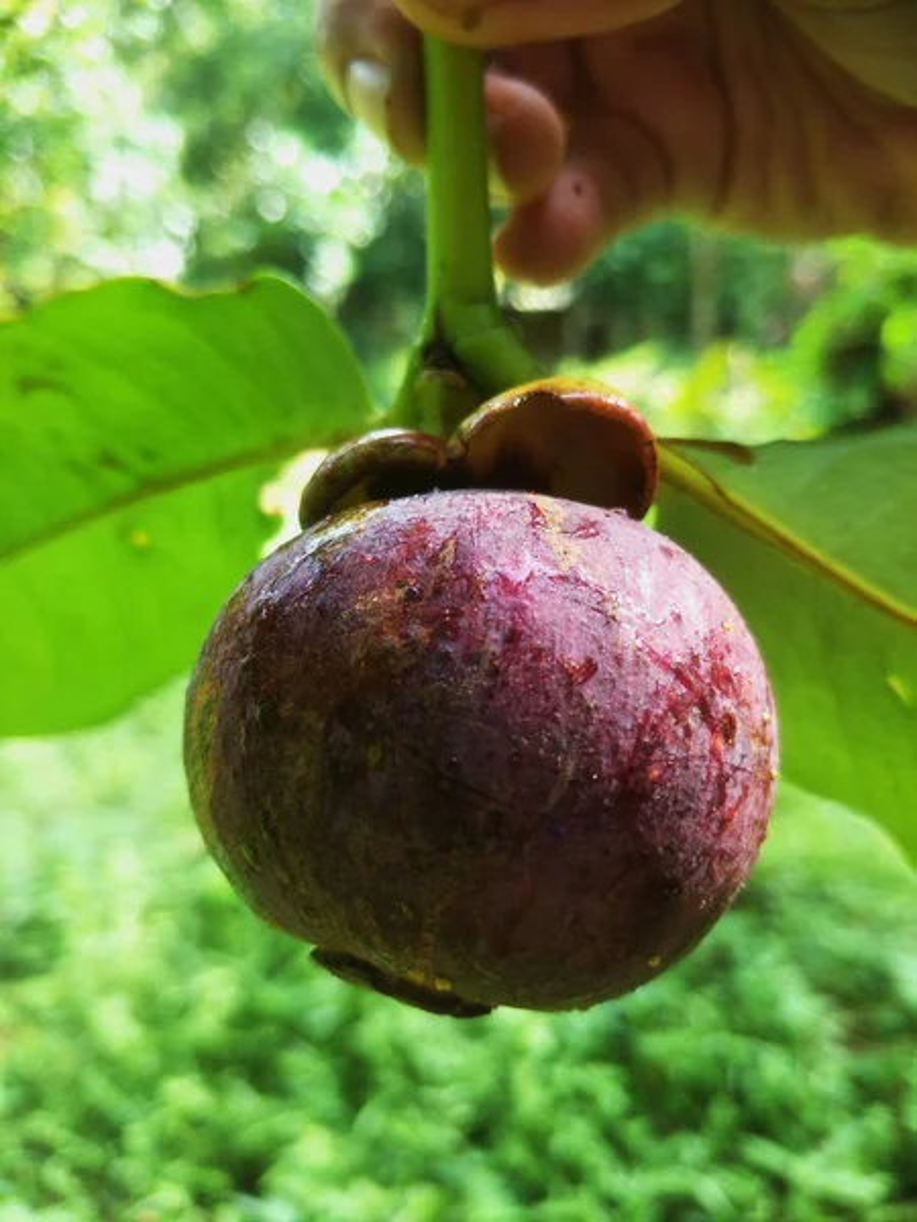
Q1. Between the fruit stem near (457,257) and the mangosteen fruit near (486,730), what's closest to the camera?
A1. The mangosteen fruit, I think.

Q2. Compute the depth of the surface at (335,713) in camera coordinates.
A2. The depth is 18.4 cm.

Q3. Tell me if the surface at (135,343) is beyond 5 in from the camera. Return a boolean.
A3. true

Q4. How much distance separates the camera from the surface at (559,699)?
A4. Estimated at 18.2 cm.

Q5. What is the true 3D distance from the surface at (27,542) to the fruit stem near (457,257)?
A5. That's roughly 7.1 cm.

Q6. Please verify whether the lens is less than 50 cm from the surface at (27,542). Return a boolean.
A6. true

